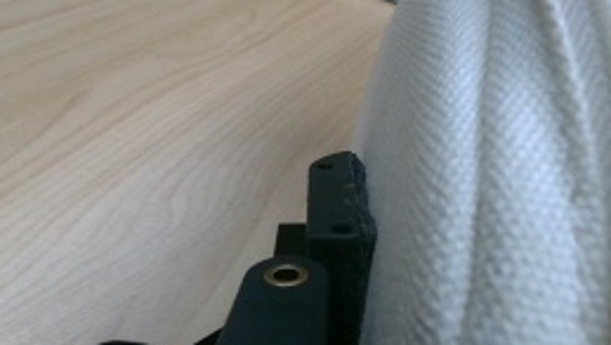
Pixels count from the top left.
1. Is it point (208, 121) or the pouch at (498, 220) that's farther from the camera?
It would be point (208, 121).
2. Of the two, point (215, 67) and point (196, 159), which one is farther back?
Point (215, 67) is further.
3. Tell me the distance from the viewpoint to point (267, 272).
Point (267, 272) sits about 3.2 inches away.
